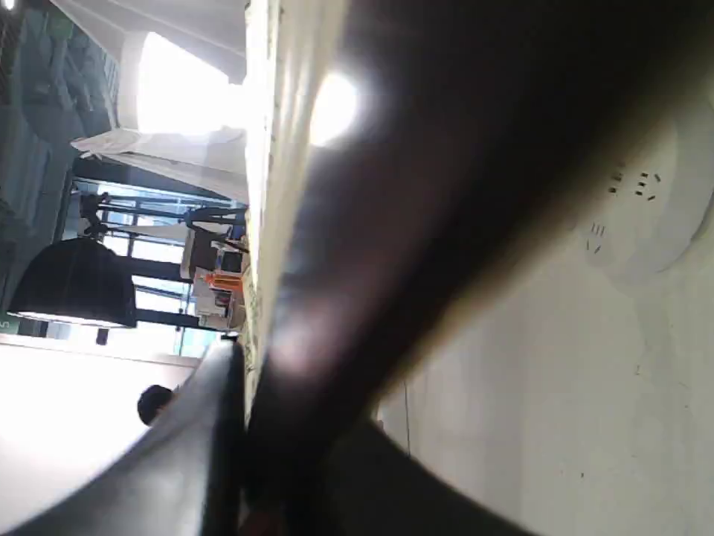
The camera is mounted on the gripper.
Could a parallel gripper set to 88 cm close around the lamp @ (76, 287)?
Yep.
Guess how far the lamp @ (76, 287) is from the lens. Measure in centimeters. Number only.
392.8
